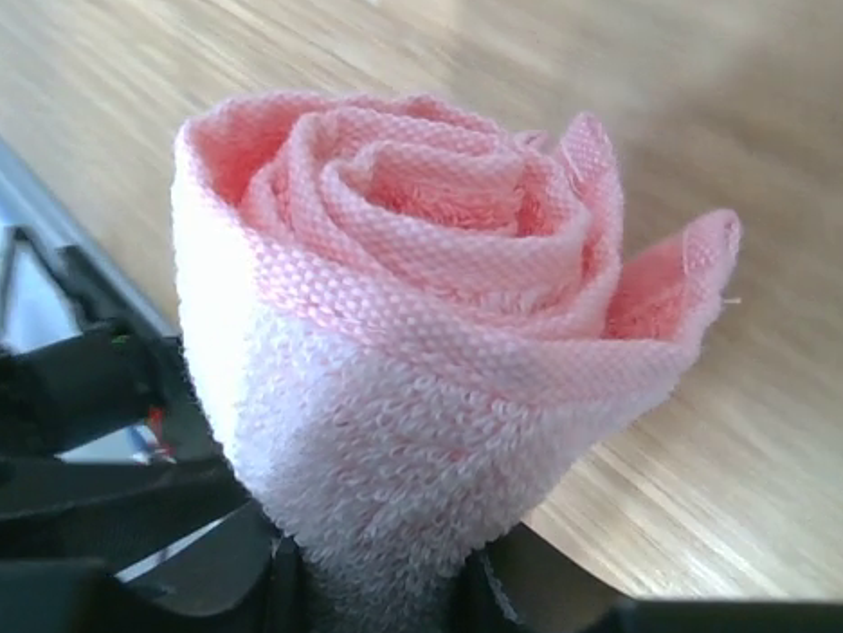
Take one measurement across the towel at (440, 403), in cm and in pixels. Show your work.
True span ≈ 5.9 cm
Endpoints: (202, 403), (656, 403)
Apparent span = 656 - 202 = 454 px
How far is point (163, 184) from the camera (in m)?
0.34
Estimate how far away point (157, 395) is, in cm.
42.0
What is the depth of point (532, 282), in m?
0.09
